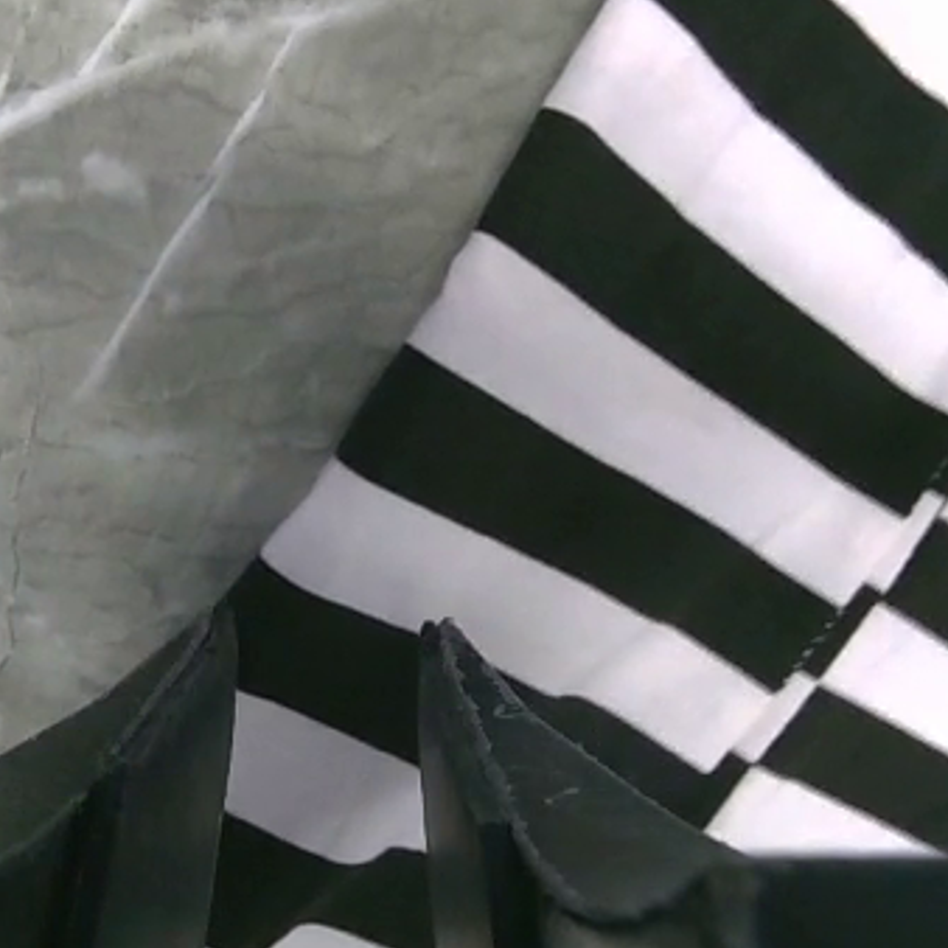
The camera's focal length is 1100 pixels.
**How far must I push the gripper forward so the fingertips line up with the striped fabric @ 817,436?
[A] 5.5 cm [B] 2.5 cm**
[A]

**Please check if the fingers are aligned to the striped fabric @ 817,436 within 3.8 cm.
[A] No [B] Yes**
[A]

